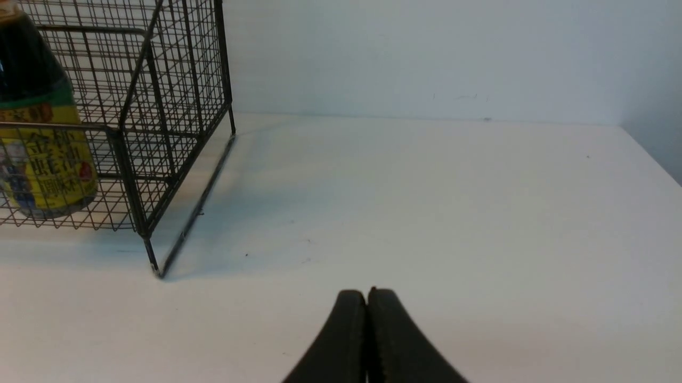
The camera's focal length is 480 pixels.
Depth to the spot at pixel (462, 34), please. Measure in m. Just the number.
0.541

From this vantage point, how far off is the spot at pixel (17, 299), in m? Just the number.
0.340

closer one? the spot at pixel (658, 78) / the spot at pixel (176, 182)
spot at pixel (176, 182)

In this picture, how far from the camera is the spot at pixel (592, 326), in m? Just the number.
0.334

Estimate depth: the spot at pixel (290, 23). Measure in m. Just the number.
0.531

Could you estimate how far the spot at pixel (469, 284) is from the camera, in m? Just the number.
0.364

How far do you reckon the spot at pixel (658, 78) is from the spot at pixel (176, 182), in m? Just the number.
0.547

